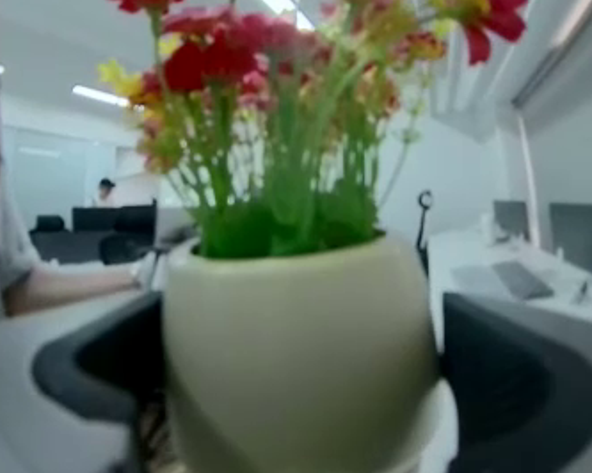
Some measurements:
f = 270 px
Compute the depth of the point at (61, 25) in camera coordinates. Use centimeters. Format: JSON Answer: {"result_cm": 188.0}
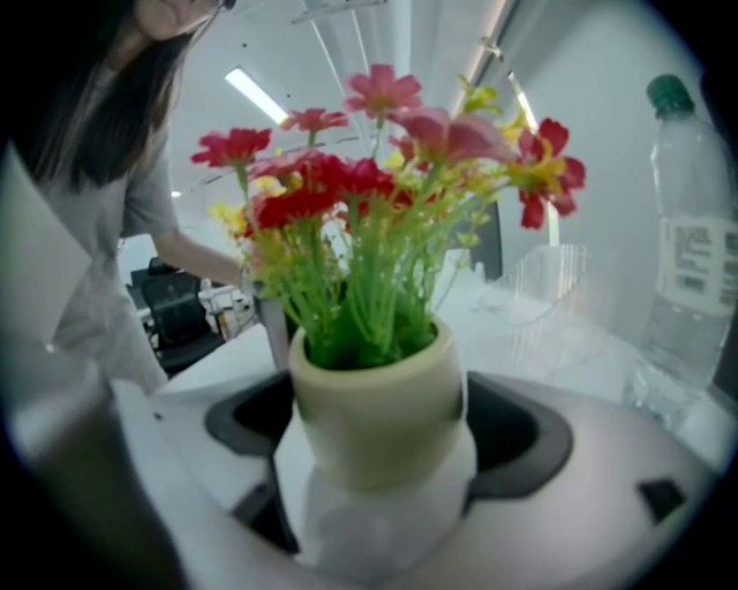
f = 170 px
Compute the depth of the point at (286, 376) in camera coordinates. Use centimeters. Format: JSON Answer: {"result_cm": 7.3}
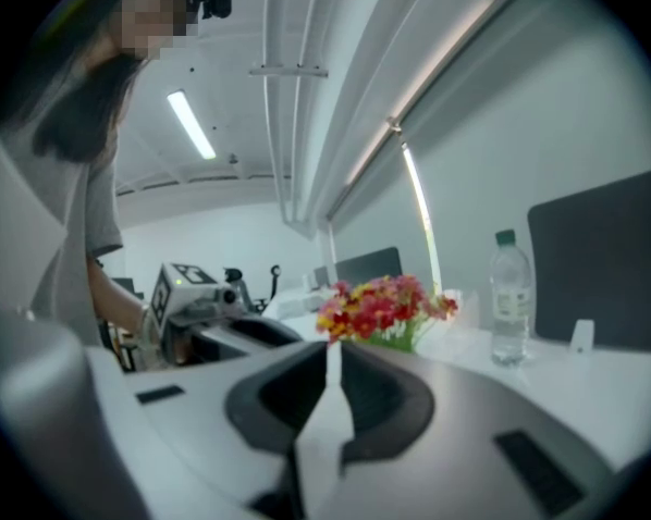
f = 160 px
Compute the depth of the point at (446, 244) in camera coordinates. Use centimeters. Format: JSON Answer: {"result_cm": 61.9}
